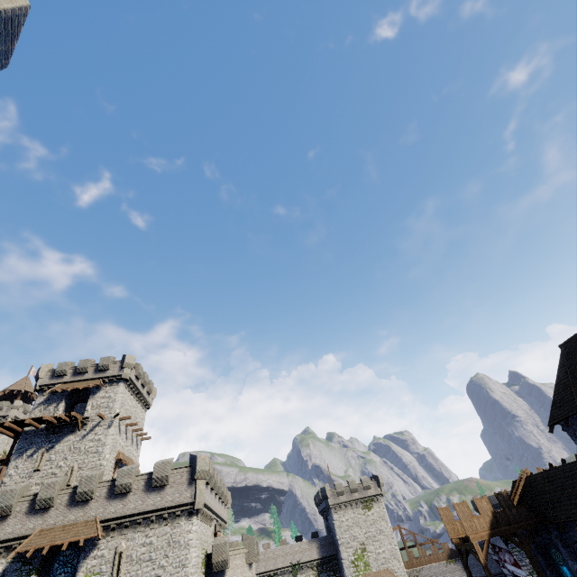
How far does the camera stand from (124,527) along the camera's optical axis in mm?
23250

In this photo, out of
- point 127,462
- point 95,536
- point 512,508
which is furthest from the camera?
point 127,462

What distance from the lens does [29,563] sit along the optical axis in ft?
71.3

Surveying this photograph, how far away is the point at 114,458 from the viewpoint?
33.1 m

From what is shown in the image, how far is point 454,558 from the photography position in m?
47.5

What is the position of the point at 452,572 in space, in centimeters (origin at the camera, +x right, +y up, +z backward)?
(2616, -4548, -4612)

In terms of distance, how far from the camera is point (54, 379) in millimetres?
36531

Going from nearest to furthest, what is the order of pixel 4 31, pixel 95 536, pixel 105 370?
1. pixel 4 31
2. pixel 95 536
3. pixel 105 370

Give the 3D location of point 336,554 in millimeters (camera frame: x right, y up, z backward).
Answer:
(8119, -44844, -48562)

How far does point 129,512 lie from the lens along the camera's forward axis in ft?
77.9

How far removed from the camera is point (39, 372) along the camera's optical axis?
36469 millimetres

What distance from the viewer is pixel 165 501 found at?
24.3 metres

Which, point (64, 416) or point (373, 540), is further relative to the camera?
point (373, 540)

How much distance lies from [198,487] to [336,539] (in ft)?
122

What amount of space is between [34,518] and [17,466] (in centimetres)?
1092

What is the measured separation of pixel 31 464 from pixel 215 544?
21.8 meters

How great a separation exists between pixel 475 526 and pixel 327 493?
113 ft

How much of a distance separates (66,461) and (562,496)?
46.1 meters

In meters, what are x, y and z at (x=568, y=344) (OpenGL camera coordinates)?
(25.32, -5.10, -26.09)

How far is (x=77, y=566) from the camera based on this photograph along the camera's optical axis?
22312 millimetres

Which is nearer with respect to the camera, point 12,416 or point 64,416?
point 64,416

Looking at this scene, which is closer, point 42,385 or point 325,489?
point 42,385

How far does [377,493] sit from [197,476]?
4133 cm
